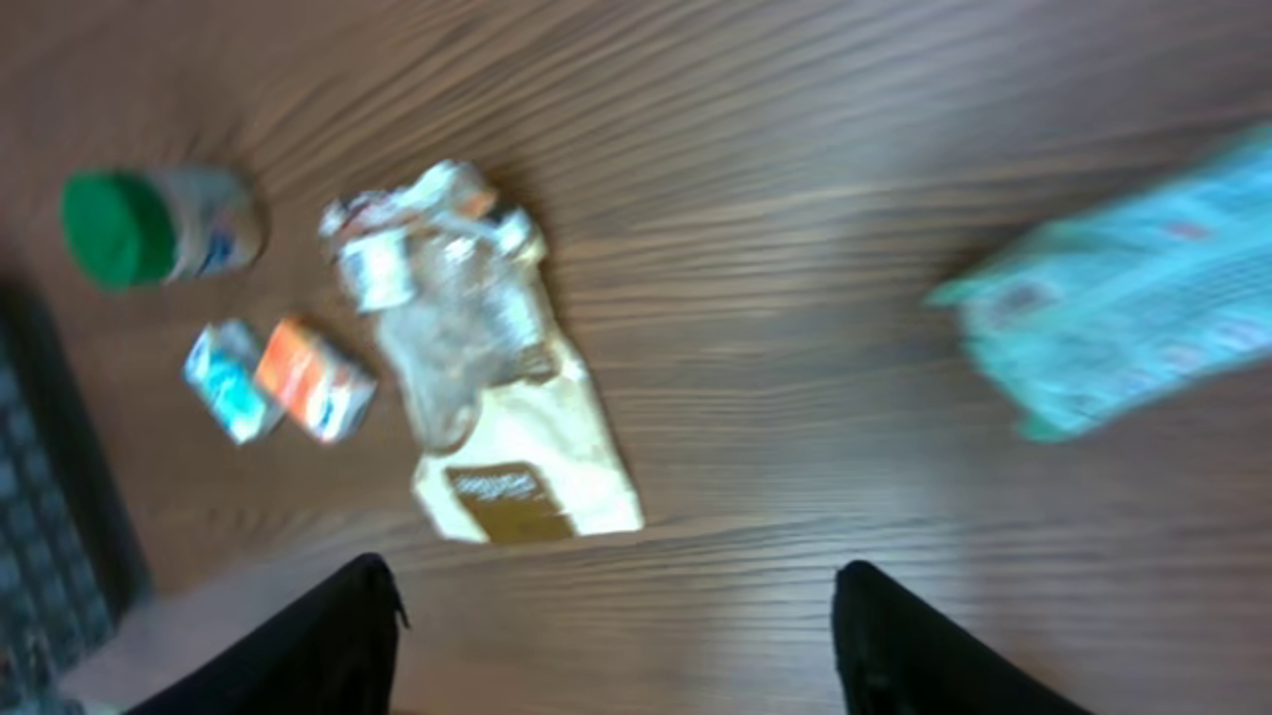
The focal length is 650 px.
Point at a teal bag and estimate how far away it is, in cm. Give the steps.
Location: (1115, 308)
Endpoints: (1099, 210), (1179, 387)
Size in the image = sqrt((1179 - 1099)^2 + (387 - 210)^2) = 194 px
Physical size ≈ 7.1 cm
Depth = focal length * physical size / size in the image = 650 * 7.1 / 194 = 23.8 cm
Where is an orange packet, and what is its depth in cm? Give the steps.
Location: (311, 378)
Endpoints: (269, 341), (359, 422)
Size in the image = sqrt((359 - 269)^2 + (422 - 341)^2) = 121 px
Physical size ≈ 7.9 cm
Depth = focal length * physical size / size in the image = 650 * 7.9 / 121 = 42.4 cm
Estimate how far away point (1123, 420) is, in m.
0.264
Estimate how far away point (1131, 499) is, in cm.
27.1
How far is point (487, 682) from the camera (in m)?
0.472
